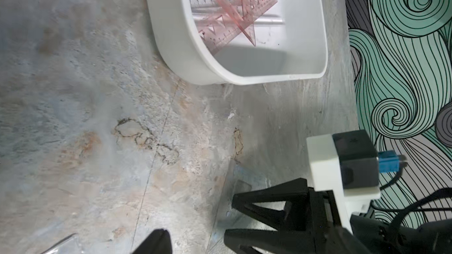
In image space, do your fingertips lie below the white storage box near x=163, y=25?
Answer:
Yep
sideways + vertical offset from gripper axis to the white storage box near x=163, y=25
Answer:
Left by 6.2 cm; up by 6.9 cm
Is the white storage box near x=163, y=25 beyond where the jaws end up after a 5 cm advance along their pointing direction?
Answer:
Yep
